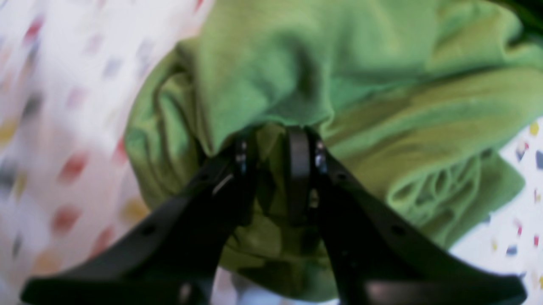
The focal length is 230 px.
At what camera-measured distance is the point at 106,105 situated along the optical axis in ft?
0.36

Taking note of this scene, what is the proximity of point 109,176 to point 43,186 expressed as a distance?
2.7 centimetres

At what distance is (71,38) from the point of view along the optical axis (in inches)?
4.33

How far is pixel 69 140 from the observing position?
105 millimetres

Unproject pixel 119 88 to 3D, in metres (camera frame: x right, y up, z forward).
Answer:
(-0.075, 0.032, 0.111)

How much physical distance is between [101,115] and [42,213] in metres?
0.05

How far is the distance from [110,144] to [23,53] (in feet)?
0.20

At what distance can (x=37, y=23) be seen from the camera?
0.357ft

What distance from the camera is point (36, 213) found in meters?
0.10

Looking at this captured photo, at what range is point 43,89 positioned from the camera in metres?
0.11

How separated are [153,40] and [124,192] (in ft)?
0.25

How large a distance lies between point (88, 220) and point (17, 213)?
0.097 feet

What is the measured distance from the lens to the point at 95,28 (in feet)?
0.37

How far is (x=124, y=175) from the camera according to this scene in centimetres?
10.7

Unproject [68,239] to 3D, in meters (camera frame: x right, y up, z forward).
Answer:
(-0.092, -0.037, 0.100)

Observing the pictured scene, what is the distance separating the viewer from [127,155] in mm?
108

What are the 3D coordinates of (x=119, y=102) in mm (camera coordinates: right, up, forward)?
(-75, 25, 110)

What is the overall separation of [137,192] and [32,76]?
0.242 ft
